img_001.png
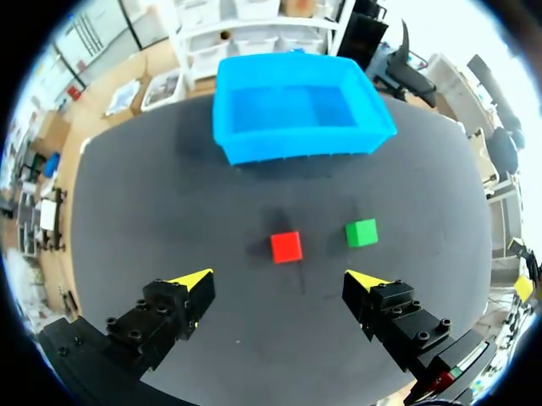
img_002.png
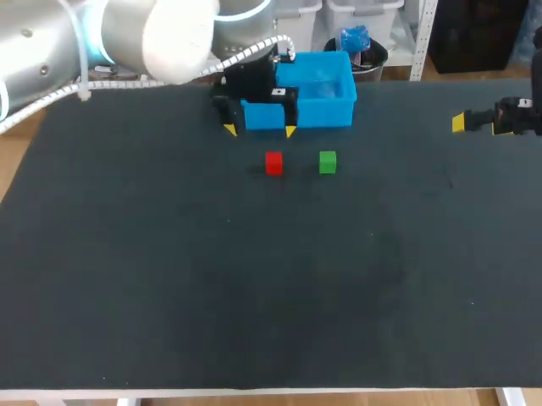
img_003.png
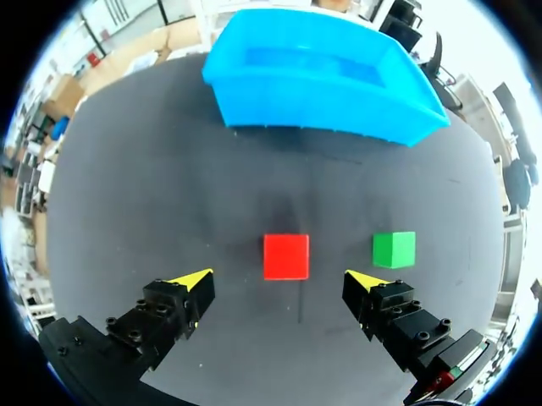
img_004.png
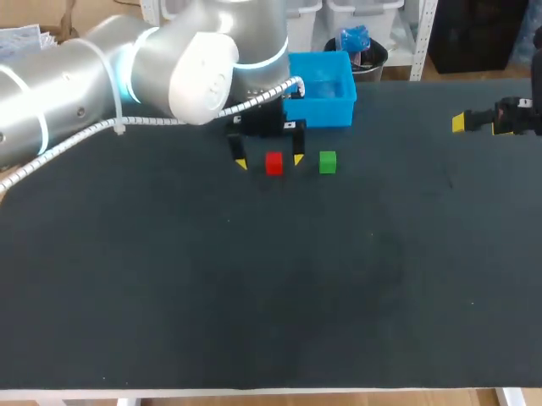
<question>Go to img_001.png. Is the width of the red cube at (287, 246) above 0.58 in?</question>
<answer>Yes.</answer>
